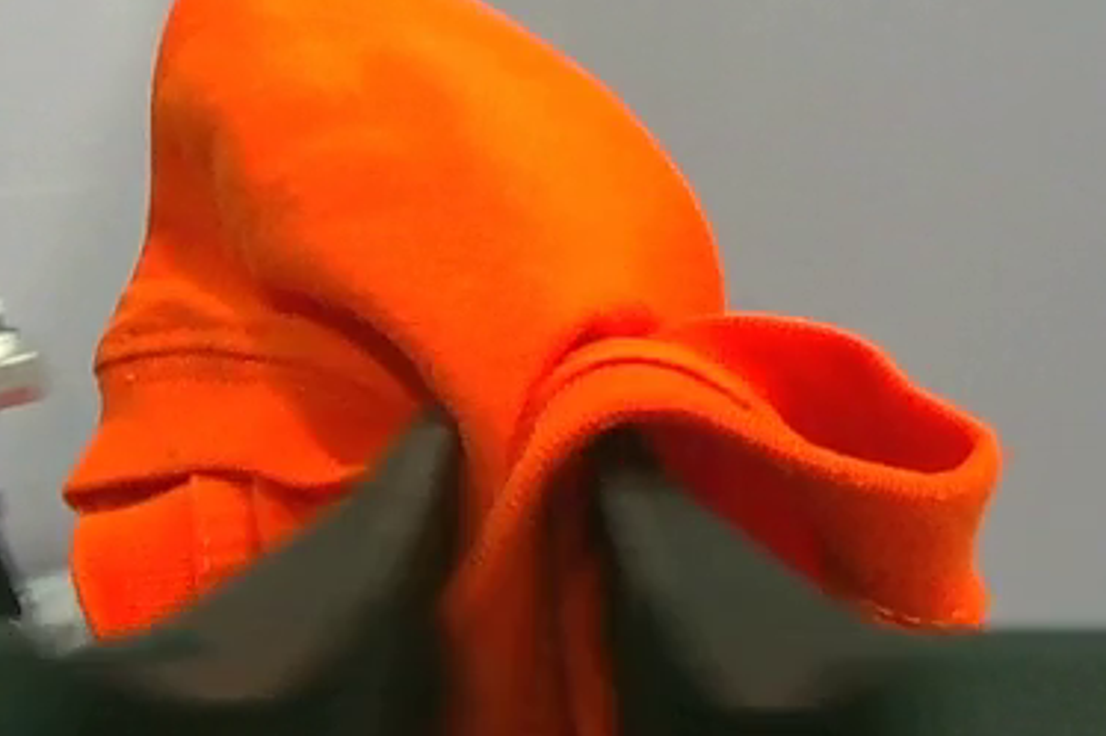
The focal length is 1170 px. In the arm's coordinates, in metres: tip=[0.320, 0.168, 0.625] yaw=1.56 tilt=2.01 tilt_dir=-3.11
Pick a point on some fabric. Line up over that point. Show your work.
Fabric: at (406, 211)
Where the gripper would land: (519, 431)
Gap right in the image ≈ -0.017 m
Gap up in the image ≈ 0.004 m
Image right, in the arm's axes = (cos(yaw), sin(yaw)) = (cos(1.56), sin(1.56)) = (0.011, 1.000)
Image up, in the arm's axes = (-sin(yaw), cos(yaw)) = (-1.000, 0.011)
Move = gap right * image right + gap up * image up = -0.017 * (0.011, 1.000) + 0.004 * (-1.000, 0.011) = (-0.004, -0.017) m
Target = tip + move = (0.320, 0.168) + (-0.004, -0.017) = (0.316, 0.151) m
Distance to move = sqrt((-0.004)^2 + (-0.017)^2) = 0.017 m
Lined up already (within 0.02 m)? 0.017 < 0.02, so yes
